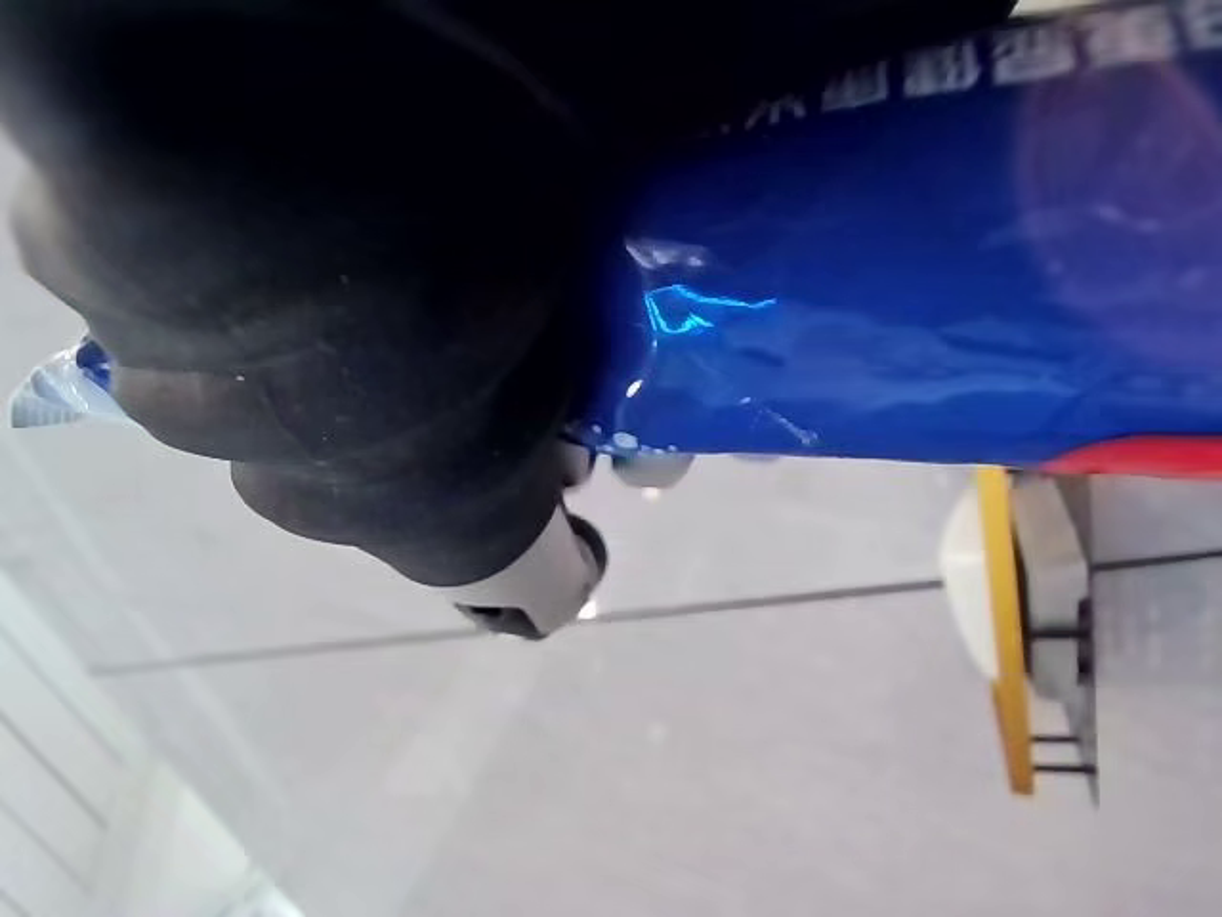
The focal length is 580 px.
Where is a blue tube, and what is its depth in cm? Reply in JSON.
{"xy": [915, 306], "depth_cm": 6.3}
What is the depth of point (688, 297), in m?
0.07
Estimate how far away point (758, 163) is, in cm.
6.5
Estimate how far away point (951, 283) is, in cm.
6.1
